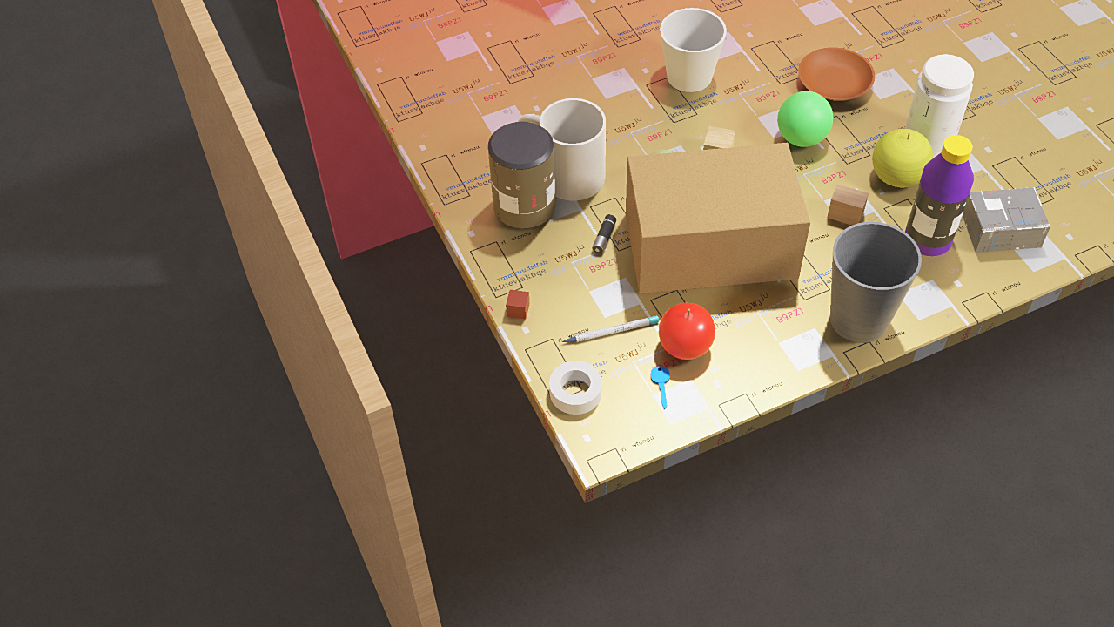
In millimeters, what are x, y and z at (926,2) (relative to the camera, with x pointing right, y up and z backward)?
(499, 420, -1752)

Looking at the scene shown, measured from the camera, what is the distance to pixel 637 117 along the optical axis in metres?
1.634

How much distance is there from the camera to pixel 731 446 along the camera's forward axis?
91.65 inches

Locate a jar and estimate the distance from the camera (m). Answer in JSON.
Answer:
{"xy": [940, 99], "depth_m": 1.496}

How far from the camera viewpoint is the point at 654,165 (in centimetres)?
144.9

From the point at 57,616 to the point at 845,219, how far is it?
1.468 metres

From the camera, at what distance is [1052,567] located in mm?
2175

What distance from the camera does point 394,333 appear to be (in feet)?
8.178

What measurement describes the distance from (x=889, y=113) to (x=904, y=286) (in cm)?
37.8

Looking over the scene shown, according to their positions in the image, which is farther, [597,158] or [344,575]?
[344,575]

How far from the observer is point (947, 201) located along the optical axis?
1415 millimetres

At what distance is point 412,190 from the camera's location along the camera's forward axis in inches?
100.30

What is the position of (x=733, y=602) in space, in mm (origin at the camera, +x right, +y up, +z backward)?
(292, -478, -2150)

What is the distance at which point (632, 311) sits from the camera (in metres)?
1.452

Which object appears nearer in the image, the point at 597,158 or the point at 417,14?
the point at 597,158

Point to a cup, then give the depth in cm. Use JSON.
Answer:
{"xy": [872, 266], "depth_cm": 141.6}

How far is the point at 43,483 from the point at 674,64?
1406 mm

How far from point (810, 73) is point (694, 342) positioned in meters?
0.484

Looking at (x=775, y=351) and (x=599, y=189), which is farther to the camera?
(x=599, y=189)
